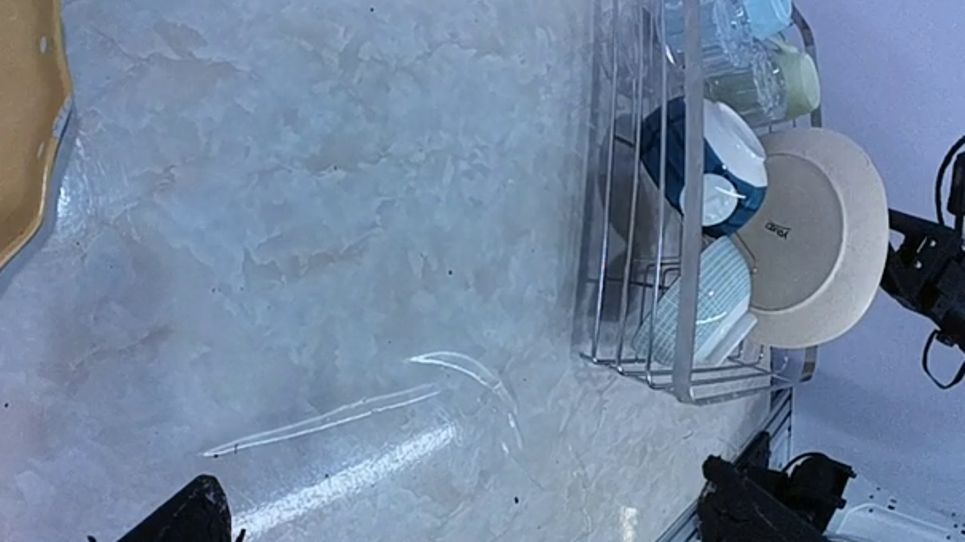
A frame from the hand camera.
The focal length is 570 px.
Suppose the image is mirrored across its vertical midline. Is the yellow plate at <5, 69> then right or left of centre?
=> right
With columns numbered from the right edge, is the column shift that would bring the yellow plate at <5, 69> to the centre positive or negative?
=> negative
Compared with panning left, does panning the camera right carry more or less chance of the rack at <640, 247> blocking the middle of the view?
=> more
